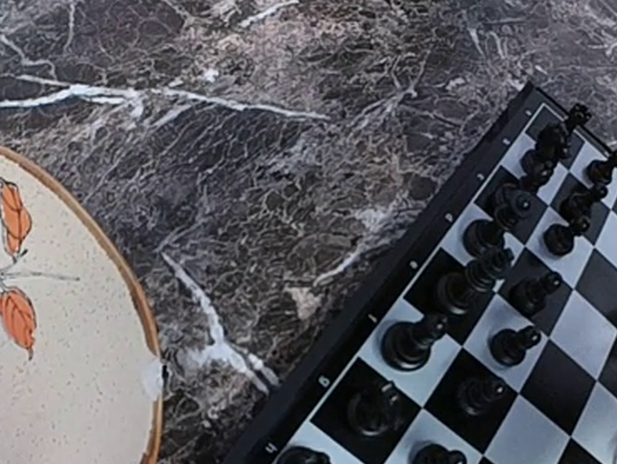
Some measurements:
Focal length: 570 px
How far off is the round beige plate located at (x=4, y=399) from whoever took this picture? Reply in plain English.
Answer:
The round beige plate located at (x=4, y=399) sits about 7 in away.
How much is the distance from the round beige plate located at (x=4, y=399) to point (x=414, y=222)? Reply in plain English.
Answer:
That's roughly 7 in.
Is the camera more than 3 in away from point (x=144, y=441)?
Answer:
yes
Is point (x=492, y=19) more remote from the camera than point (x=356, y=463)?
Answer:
yes
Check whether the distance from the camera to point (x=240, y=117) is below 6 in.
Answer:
no
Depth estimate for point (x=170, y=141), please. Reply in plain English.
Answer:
Its depth is about 10 in.
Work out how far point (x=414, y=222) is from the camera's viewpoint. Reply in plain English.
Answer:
It's about 10 in away.
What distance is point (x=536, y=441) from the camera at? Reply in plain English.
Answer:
Approximately 8 in.
